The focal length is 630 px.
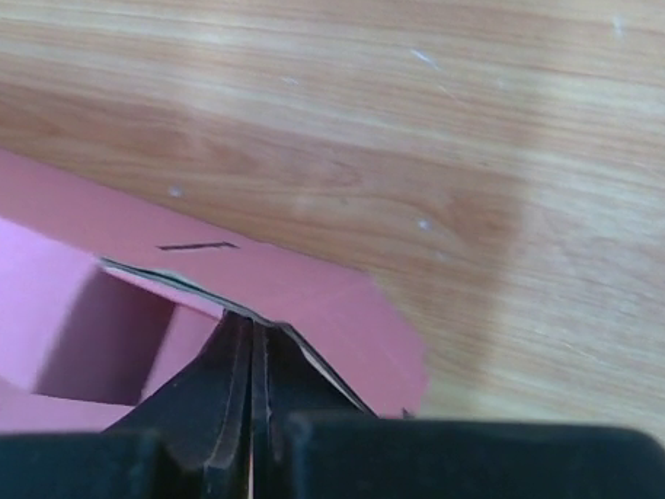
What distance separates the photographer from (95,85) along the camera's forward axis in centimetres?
17.5

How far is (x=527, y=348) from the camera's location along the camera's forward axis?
0.157 metres

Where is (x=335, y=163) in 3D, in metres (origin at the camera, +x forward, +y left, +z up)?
(0.162, 0.000, 0.022)

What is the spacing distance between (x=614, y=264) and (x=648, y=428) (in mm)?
39

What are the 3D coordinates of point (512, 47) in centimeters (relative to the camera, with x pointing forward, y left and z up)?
(14.9, -4.0, 4.6)

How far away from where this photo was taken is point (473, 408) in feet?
0.530

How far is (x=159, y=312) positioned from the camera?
0.116 metres

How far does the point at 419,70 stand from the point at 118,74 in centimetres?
8.4

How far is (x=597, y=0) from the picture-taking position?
0.144 m

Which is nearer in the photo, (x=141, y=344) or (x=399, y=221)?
(x=141, y=344)

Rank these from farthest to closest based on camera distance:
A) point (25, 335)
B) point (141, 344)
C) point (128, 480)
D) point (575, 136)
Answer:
1. point (575, 136)
2. point (141, 344)
3. point (25, 335)
4. point (128, 480)

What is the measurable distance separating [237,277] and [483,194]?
0.066 m

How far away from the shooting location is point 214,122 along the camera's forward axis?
0.168 meters

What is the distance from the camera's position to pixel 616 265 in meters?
0.150

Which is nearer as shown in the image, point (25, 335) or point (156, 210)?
point (25, 335)

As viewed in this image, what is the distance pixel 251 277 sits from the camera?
0.414 ft

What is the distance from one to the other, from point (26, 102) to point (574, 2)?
0.495 feet

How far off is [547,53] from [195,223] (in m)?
0.094

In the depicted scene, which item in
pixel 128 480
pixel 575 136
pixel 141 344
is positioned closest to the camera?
pixel 128 480

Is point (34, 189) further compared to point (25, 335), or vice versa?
point (34, 189)

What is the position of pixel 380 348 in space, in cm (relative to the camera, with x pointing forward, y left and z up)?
(13.9, -1.0, -2.2)

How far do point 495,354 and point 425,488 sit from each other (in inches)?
5.15

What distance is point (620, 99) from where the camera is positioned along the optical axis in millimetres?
146
